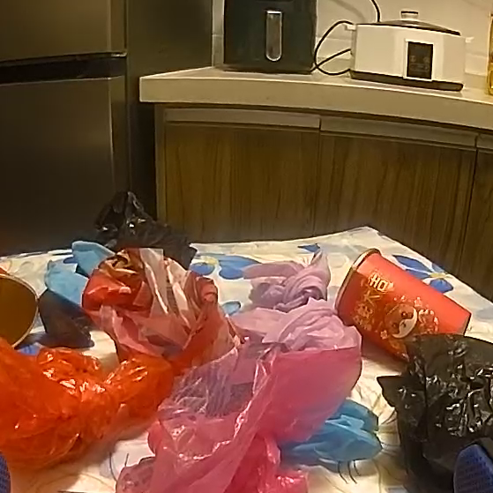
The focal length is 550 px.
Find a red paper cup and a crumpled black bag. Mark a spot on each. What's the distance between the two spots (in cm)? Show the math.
Red paper cup: pixel (399, 314), depth ≈ 34.7 cm
Crumpled black bag: pixel (481, 412), depth ≈ 24.4 cm
Gap in the image plane ≈ 4.7 cm
Depth gap = 34.7 - 24.4 = 10.3 cm
Distance = √(gap in the image plane² + depth gap²) = √(4.7² + 10.3²) = 11.3 cm
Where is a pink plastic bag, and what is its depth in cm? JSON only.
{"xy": [223, 455], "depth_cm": 20.2}
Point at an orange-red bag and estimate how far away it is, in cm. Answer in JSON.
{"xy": [48, 385], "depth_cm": 23.7}
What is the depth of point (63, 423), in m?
0.250
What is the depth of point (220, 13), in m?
1.396
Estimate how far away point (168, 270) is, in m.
0.338
